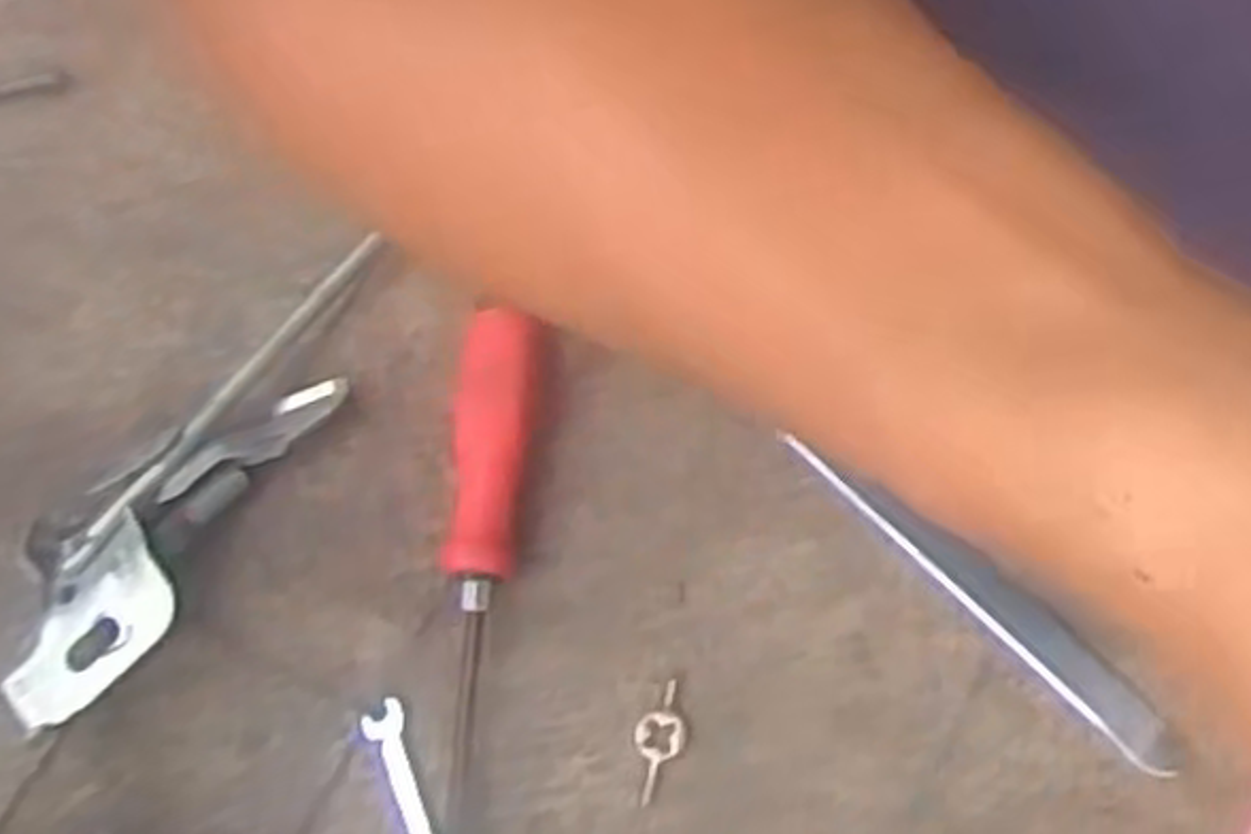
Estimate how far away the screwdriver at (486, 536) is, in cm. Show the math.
Edges: (518, 315), (447, 825)
Real size parallel to the image plane ≈ 19.2 cm
Size in the image = √((518 - 447)² + (825 - 315)²) = 515 px
Focal length ≈ 1530 px
Distance from the camera = focal length × real size / size in the image = 1530 × 19.2 / 515 = 57.0 cm
